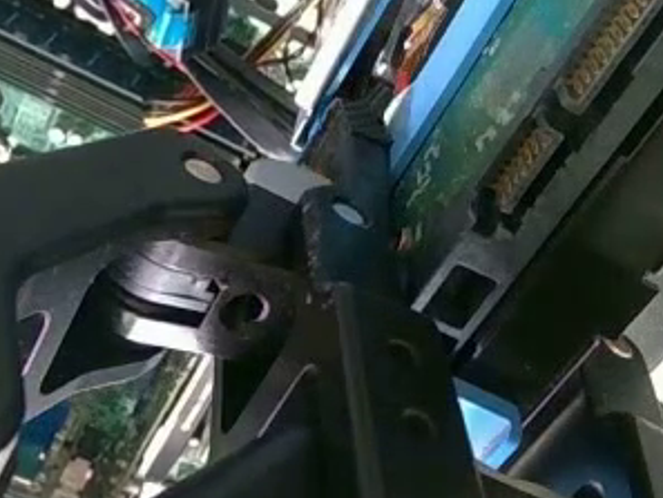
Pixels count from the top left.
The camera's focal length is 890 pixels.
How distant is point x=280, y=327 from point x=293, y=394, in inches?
around 0.6 inches
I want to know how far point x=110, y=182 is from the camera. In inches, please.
around 3.9 inches
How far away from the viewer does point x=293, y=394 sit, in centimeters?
around 9.4 centimeters
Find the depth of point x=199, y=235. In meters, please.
around 0.106 meters
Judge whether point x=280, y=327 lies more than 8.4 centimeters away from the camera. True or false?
true
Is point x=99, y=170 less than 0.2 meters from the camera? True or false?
true
